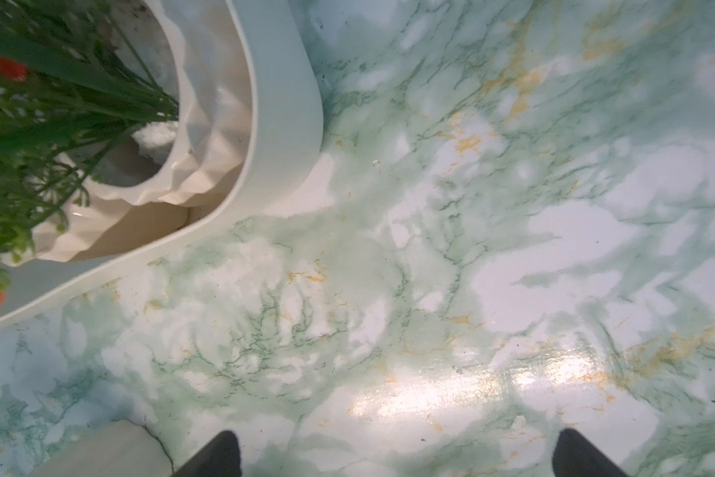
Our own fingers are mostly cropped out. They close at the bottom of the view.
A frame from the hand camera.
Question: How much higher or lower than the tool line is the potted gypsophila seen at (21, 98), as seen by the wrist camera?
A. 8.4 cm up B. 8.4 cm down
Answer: A.

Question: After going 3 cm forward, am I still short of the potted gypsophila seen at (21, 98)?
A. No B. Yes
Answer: B.

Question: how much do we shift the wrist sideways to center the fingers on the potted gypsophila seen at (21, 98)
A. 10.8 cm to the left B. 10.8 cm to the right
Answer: A.

